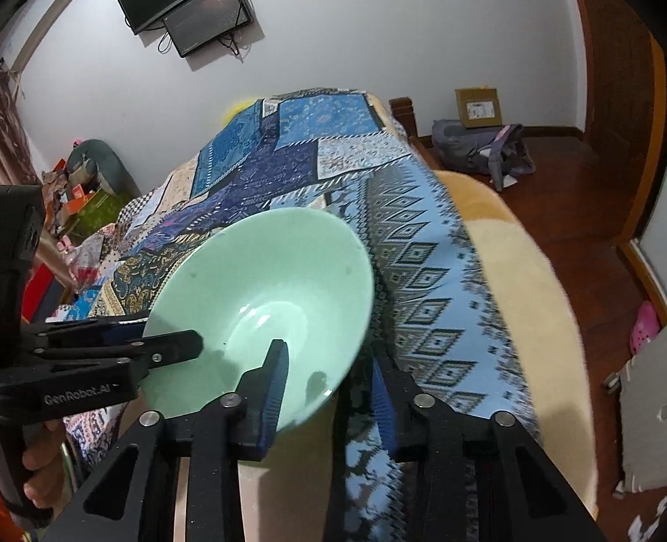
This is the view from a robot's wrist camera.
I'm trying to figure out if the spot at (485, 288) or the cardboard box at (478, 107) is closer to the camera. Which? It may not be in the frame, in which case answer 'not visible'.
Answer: The spot at (485, 288)
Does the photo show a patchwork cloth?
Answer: Yep
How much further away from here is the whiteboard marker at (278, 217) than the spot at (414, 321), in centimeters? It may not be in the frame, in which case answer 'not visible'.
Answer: not visible
